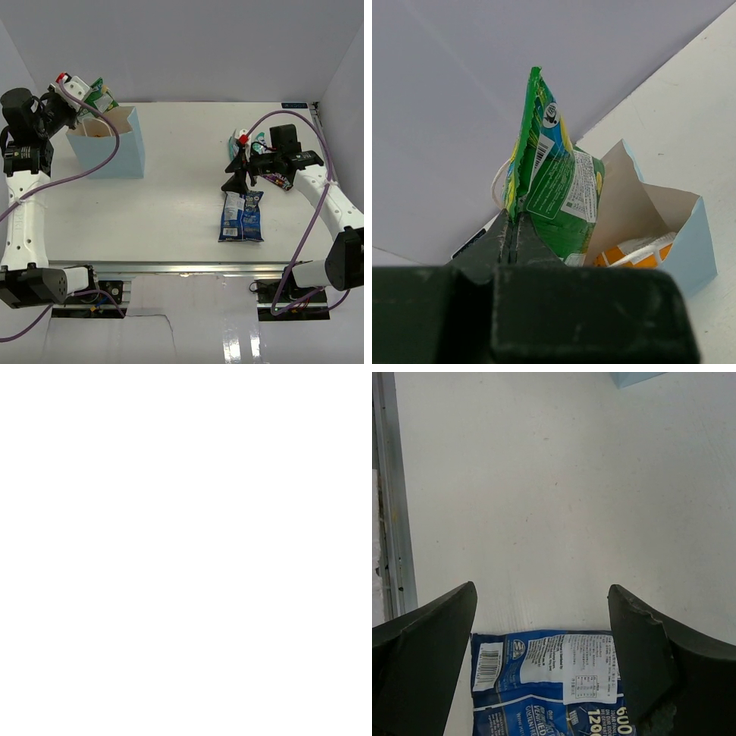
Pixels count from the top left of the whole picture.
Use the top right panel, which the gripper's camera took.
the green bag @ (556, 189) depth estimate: 14.7 cm
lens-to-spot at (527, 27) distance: 50.5 cm
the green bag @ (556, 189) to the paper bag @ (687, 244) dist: 19.6 cm
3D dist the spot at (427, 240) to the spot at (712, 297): 55.8 cm
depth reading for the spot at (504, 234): 10.8 cm
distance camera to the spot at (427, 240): 65.6 cm
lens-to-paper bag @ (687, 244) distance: 28.9 cm
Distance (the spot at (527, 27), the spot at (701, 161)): 38.5 cm
